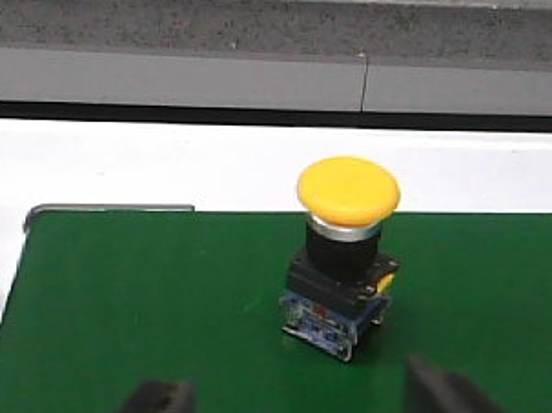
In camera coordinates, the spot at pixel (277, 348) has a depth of 360 mm.
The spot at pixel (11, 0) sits 564 mm from the camera.
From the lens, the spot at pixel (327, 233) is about 324 mm away.
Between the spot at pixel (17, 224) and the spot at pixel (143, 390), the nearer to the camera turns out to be the spot at pixel (143, 390).
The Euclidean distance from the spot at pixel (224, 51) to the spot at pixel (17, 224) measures 173 mm.
